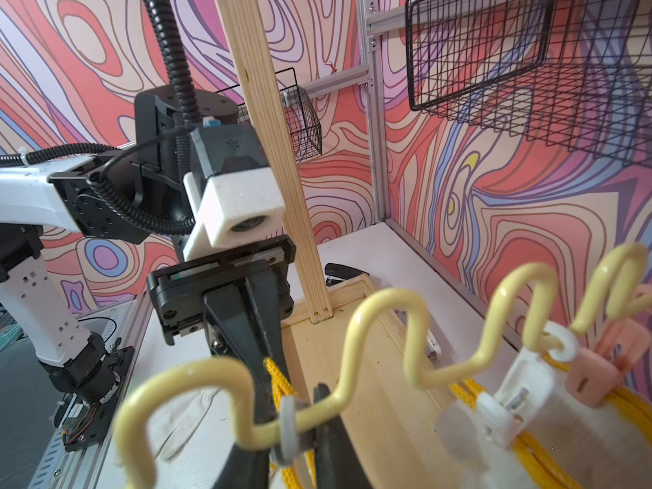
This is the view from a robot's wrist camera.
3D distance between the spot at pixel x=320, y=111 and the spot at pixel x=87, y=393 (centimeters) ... 76.5
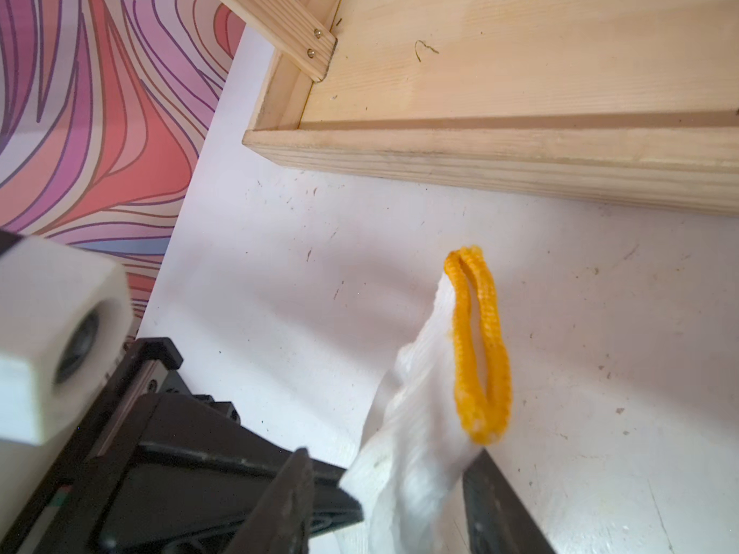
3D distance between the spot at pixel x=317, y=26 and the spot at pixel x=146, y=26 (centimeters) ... 34.0
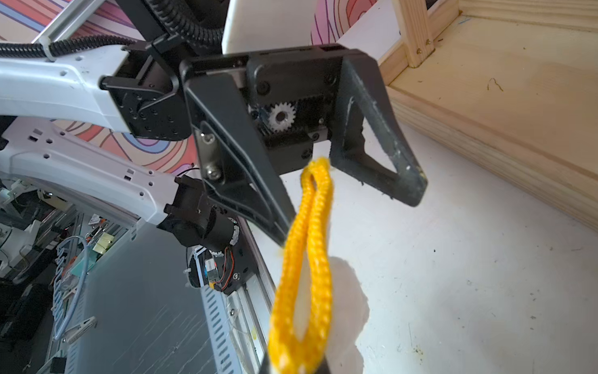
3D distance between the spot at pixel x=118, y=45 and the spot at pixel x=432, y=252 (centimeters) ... 39.3
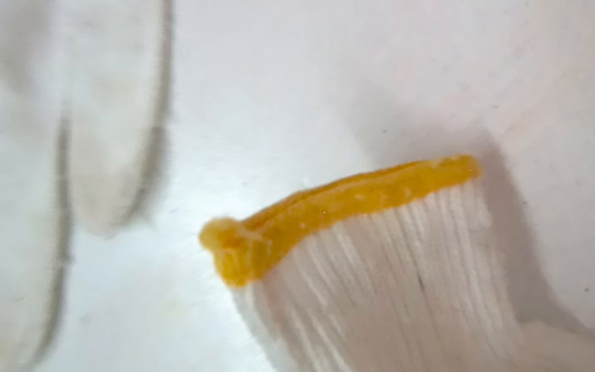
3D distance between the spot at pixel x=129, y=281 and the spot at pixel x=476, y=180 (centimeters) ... 11.6
